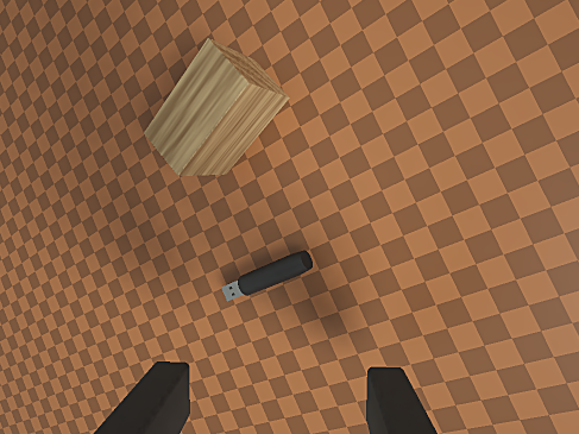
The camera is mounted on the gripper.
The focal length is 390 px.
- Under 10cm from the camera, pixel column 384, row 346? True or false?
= false
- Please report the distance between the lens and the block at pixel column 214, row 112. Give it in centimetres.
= 16
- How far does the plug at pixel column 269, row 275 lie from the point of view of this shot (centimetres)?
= 19
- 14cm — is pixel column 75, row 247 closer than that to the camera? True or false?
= false
